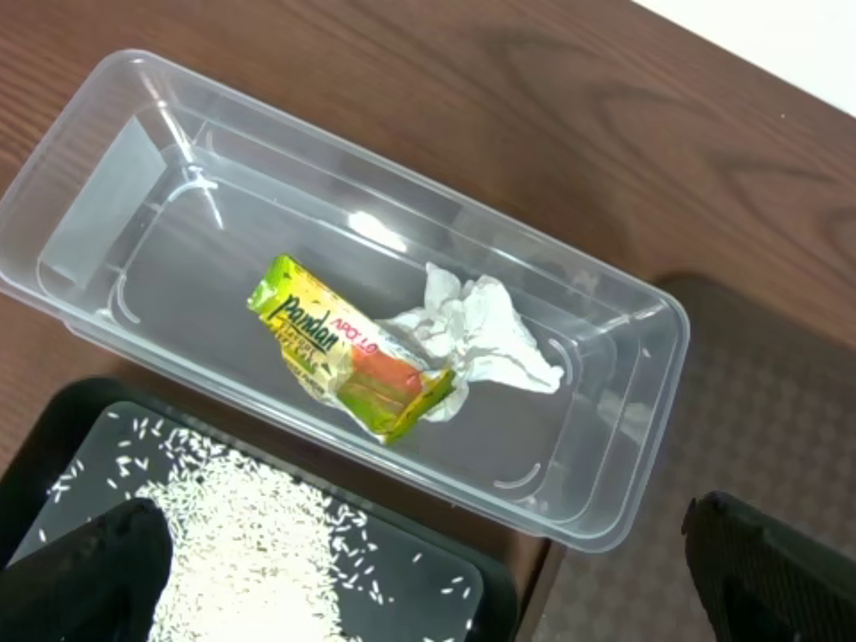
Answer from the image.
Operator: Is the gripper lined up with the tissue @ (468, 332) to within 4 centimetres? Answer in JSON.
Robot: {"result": false}
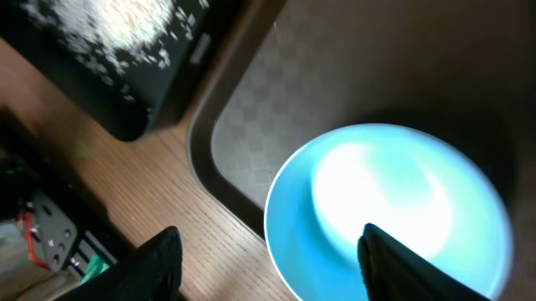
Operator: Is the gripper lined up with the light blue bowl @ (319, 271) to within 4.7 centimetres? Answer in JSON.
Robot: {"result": false}
